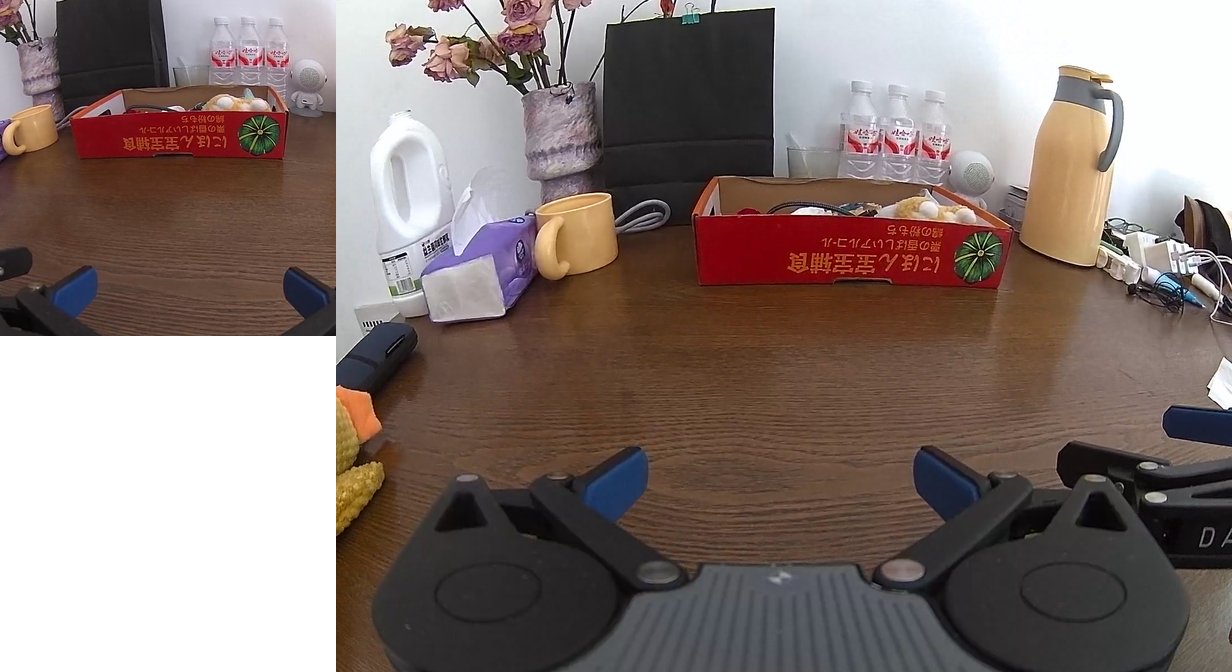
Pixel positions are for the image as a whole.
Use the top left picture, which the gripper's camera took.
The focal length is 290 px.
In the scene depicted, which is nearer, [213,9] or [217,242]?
[217,242]

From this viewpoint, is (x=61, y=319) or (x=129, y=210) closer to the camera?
(x=61, y=319)

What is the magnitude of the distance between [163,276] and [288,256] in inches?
4.20

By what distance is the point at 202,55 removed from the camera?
67.0cm

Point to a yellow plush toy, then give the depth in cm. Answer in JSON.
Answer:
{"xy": [236, 103], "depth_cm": 40.8}

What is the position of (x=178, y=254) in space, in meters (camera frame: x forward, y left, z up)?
(0.237, -0.009, -0.073)

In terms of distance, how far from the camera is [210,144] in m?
0.40

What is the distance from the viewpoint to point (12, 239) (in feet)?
0.91

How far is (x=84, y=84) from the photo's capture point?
657 millimetres

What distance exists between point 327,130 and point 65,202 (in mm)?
481

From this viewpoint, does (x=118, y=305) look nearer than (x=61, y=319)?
No

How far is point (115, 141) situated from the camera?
16.92 inches

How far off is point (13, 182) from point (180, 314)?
1.174 ft

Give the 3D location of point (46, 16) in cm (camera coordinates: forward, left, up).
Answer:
(70.8, 36.2, 45.3)

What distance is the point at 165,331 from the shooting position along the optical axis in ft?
0.55

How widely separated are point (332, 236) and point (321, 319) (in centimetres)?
20.2

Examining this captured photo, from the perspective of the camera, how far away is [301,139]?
45.8 cm

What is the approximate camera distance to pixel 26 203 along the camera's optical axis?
34.9 cm
